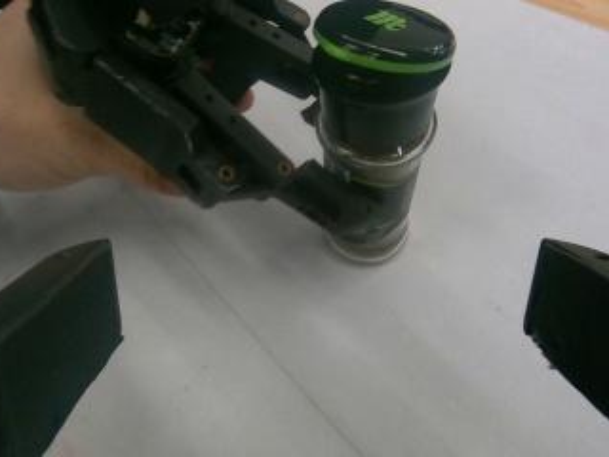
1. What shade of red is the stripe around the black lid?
The stripe is green, not red.
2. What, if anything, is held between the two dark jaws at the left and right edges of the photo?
Nothing is held between them.
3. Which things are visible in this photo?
A lidded jar, black mechanical grippers, part of a person's hand, and a white surface.
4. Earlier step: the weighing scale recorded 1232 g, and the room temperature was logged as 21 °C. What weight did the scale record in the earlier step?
The scale recorded a weight of 1232 g.
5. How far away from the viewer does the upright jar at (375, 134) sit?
12.9 centimetres
